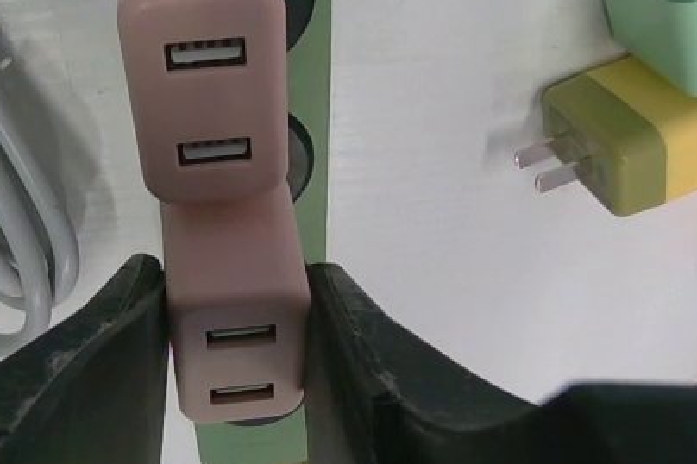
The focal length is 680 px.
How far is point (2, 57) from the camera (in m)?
0.178
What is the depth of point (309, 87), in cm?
16.5
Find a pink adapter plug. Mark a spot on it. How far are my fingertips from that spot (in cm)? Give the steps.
Where the fingertips would meet: pixel (239, 265), depth ≈ 14.9 cm
Pink adapter plug: pixel (199, 6), depth ≈ 10.0 cm
Ahead = object depth - fingertip depth = 10.0 - 14.9 = -4.9 cm
Right of the fingertips ≈ -0.5 cm
Down from the fingertips ≈ -4.4 cm
Straight-line distance = √(ahead² + right² + down²) = √((-4.9)² + (-0.5)² + (-4.4)²) = 6.6 cm
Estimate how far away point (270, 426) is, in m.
0.237
